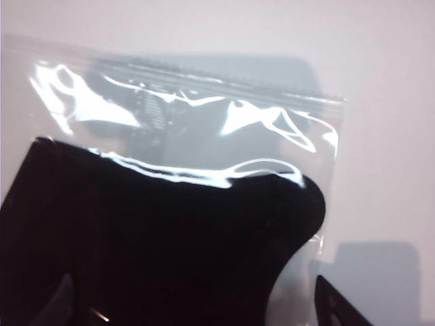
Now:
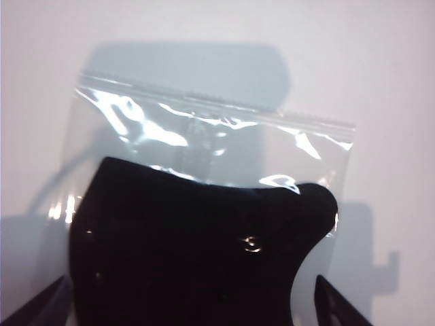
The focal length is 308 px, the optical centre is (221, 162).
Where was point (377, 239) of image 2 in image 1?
out of view
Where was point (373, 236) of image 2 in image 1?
out of view
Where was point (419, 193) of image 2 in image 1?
out of view
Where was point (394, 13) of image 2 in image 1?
out of view
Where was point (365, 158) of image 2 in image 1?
out of view
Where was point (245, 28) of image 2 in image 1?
out of view
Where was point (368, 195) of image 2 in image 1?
out of view
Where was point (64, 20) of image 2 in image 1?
out of view
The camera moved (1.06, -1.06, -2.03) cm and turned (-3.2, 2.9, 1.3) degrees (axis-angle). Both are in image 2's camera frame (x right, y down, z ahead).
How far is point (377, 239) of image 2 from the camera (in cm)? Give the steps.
Same point in image 1: out of view, so can't triangulate
Depth by eye ≈ 14.1 cm
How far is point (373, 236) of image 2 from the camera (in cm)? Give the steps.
Same point in image 1: out of view, so can't triangulate
Depth by eye ≈ 14.1 cm
